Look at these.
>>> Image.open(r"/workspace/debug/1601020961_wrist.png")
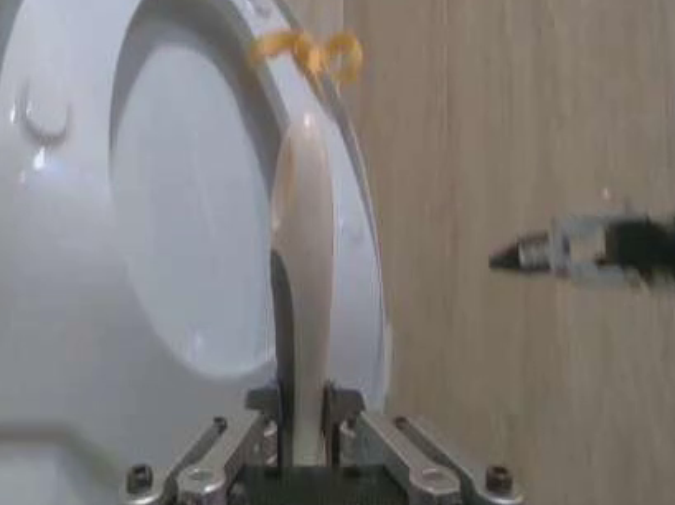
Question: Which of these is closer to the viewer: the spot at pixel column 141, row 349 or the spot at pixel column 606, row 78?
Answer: the spot at pixel column 141, row 349

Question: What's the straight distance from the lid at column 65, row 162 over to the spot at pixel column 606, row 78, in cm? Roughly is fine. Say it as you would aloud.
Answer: sixty-seven centimetres

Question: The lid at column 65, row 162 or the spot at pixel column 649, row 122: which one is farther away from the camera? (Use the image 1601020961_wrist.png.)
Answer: the spot at pixel column 649, row 122

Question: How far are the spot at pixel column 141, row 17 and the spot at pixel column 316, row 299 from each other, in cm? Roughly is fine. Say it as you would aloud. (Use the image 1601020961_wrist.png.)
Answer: forty-one centimetres

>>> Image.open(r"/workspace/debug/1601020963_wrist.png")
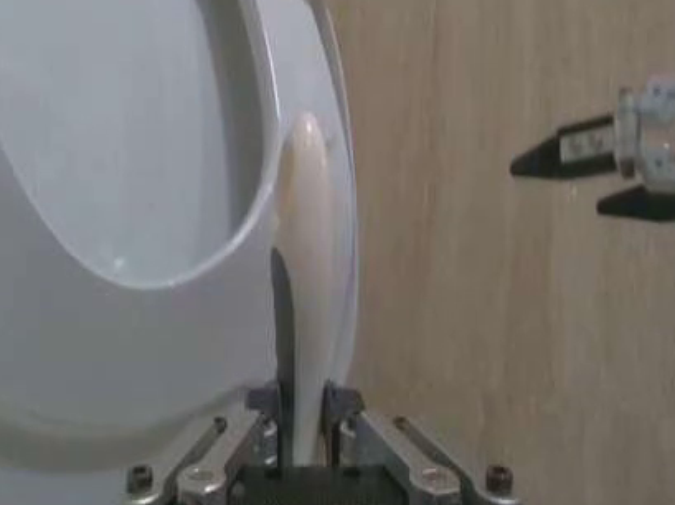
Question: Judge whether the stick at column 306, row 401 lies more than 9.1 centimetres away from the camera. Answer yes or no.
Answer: yes

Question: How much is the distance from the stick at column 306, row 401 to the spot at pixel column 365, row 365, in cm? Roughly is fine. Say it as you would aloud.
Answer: sixty-one centimetres

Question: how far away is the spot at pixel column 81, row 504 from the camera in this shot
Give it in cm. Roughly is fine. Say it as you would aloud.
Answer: thirty-two centimetres

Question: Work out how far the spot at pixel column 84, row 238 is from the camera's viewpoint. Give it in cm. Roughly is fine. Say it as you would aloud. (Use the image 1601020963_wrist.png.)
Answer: thirty-four centimetres

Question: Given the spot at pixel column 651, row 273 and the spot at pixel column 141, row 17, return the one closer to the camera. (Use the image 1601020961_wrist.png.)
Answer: the spot at pixel column 651, row 273

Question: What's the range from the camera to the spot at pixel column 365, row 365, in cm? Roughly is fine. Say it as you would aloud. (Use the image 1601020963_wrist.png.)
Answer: seventy-seven centimetres

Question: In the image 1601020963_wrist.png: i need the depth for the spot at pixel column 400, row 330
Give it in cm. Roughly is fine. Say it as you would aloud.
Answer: seventy-five centimetres

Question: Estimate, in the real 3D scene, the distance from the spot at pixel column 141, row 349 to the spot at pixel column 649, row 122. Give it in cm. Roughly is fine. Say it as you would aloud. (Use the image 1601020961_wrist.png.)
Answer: sixty-three centimetres

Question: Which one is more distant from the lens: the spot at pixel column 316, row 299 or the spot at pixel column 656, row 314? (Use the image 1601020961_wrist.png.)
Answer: the spot at pixel column 656, row 314

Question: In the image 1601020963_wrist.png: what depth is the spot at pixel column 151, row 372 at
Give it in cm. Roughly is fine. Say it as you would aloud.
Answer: thirty-one centimetres

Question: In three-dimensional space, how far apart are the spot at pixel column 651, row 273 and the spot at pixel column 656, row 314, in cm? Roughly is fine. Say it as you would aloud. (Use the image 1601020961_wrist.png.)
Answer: thirty-four centimetres

